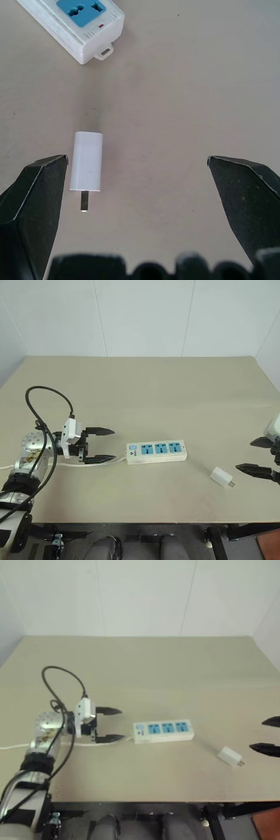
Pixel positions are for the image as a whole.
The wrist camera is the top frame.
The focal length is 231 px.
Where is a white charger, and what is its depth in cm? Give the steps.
Position in the image: (86, 161)
Endpoints: (71, 170), (100, 172)
Size in the image = √((100 - 71)² + (172 - 170)²) = 29 px
Physical size ≈ 2.2 cm
Distance from the camera = focal length × physical size / size in the image = 231 × 2.2 / 29 = 17.5 cm
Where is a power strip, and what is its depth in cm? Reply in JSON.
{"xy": [76, 24], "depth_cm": 19.9}
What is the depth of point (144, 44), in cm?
24.7
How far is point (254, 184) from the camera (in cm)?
7.2
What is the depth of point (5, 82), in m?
0.208
